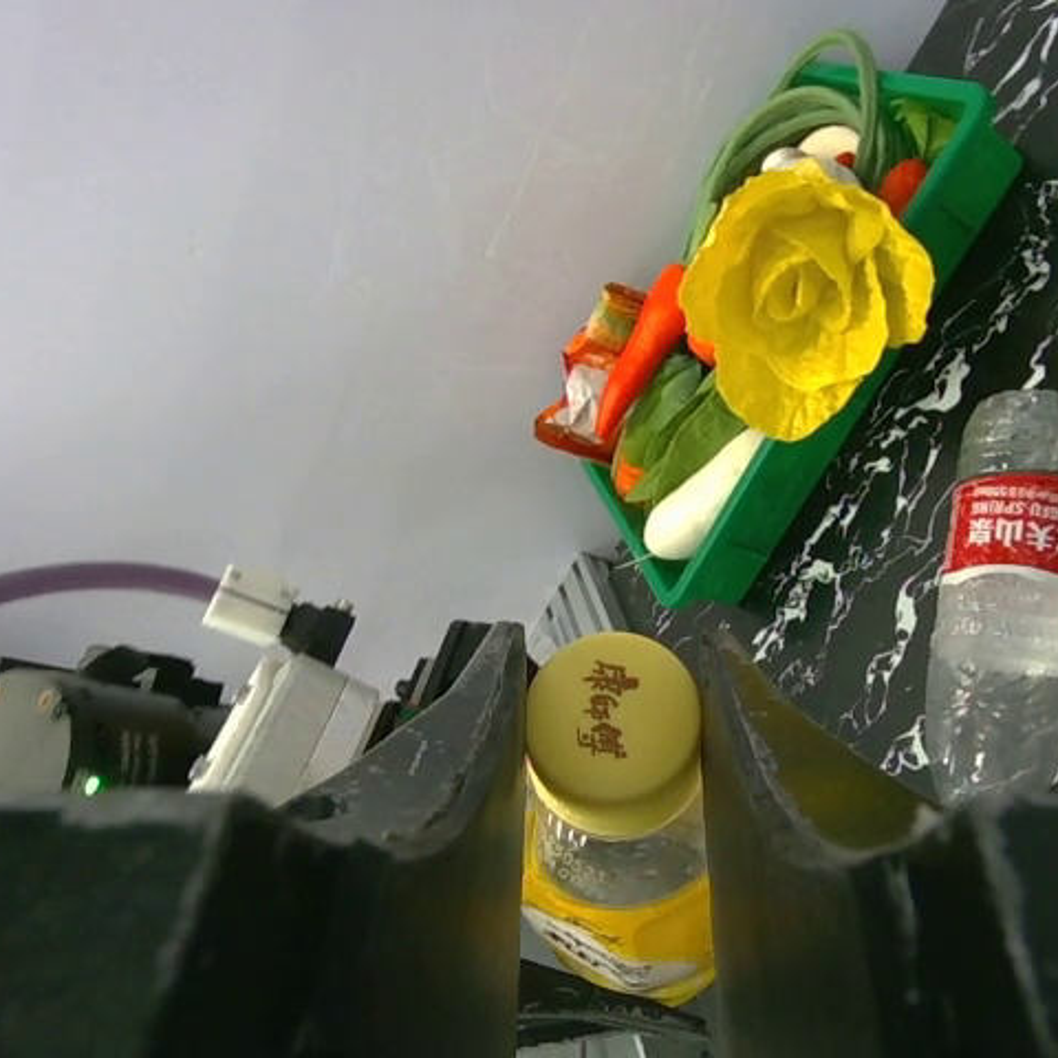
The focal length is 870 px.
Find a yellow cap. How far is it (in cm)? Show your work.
Position in the image: (613, 699)
Opposite edges: (613, 633), (613, 836)
Span in pixels = 836 − 633 = 203 px
True span ≈ 3.0 cm
Distance from the camera = focal length × true span ÷ span in pixels = 870 × 3.0 ÷ 203 = 12.9 cm
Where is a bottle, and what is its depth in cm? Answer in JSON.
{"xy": [1006, 649], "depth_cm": 38.5}
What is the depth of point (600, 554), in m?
0.877
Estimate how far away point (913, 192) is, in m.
0.540
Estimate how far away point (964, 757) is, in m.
0.391
